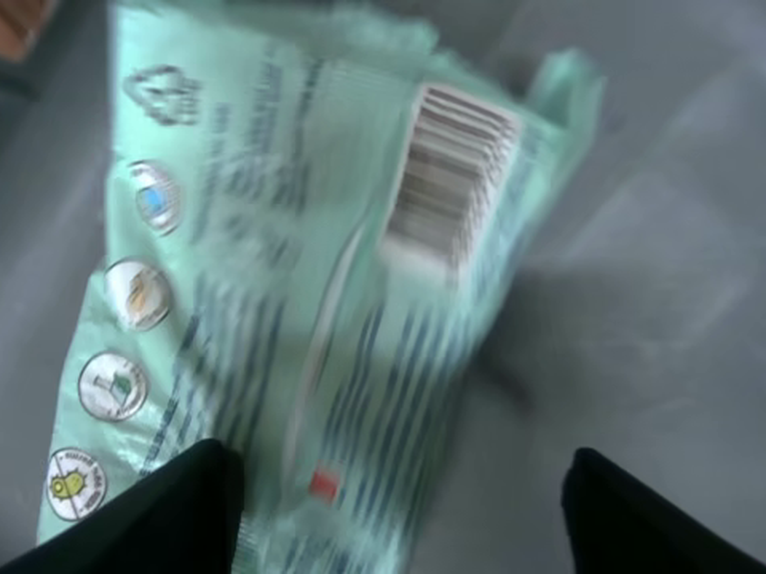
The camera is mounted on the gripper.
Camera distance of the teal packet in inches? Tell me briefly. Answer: Somewhere near 3.5 inches.
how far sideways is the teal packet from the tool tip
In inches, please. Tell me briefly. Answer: From here, 0.4 inches to the left.
